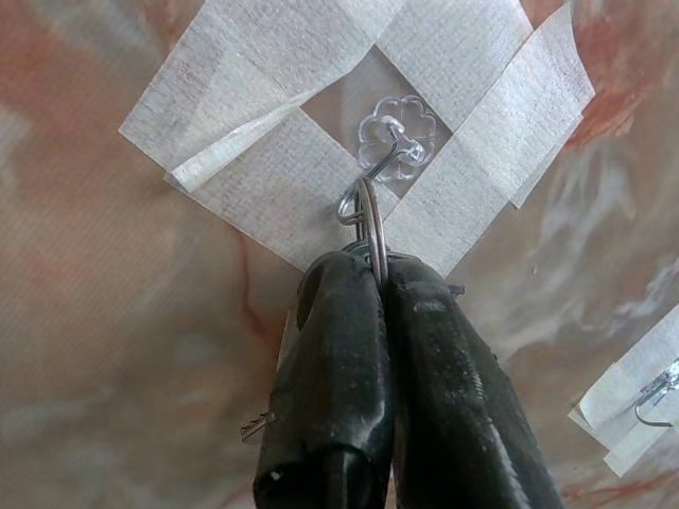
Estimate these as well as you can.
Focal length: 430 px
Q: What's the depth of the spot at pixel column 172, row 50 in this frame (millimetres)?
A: Maybe 84 millimetres.
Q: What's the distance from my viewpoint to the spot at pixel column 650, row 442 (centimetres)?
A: It's roughly 24.2 centimetres from the lens.
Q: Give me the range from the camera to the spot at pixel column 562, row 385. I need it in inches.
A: 7.5 inches or so.
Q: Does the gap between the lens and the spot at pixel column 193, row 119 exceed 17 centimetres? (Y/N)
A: N
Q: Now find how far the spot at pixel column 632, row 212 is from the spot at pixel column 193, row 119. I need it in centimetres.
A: Roughly 15.2 centimetres in a straight line.
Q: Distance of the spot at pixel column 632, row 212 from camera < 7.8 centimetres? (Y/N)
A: N
